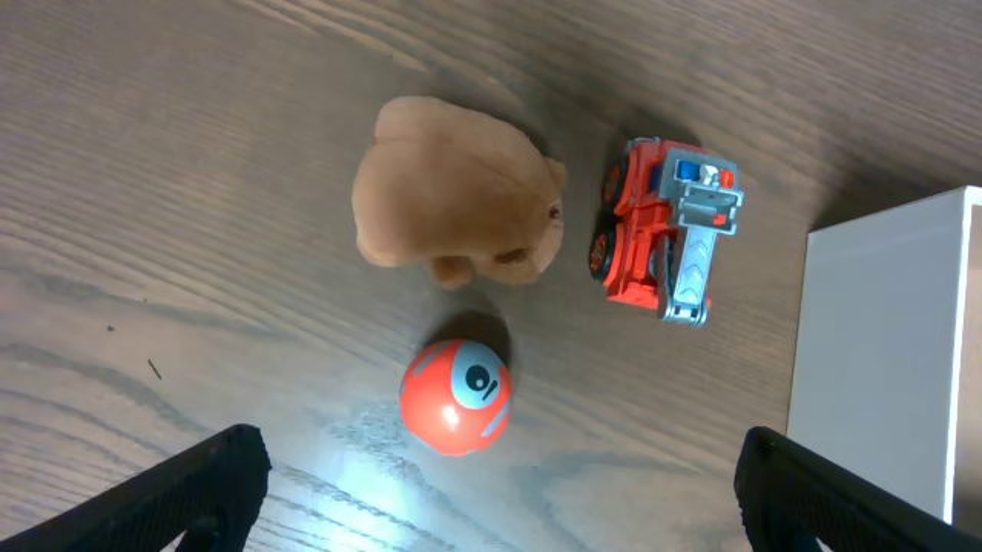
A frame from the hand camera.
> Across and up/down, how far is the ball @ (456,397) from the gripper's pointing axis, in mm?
17 millimetres to the left, 82 millimetres down
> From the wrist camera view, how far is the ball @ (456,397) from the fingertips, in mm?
Approx. 143 millimetres
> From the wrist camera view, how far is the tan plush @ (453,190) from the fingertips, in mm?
Approx. 141 millimetres
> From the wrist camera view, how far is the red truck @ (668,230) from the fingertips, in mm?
Approx. 181 millimetres
